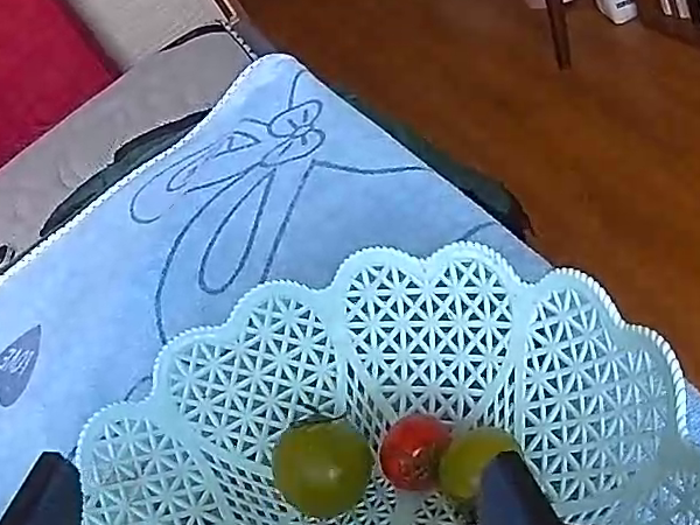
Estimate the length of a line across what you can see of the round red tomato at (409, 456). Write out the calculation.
Physical size: about 2.6 cm
Endpoints: (399, 488), (425, 414)
Size in the image = sqrt((425 - 399)^2 + (488 - 414)^2) = 78 px
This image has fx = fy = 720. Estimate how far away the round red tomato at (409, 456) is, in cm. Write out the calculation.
Distance = focal length * physical size / size in the image = 720 * 2.6 / 78 = 24.0 cm
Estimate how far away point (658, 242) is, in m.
1.13
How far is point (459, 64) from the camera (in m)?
1.96
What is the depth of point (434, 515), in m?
0.23
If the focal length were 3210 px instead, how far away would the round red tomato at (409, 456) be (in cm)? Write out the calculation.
Distance = focal length * physical size / size in the image = 3210 * 2.6 / 78 = 107.0 cm
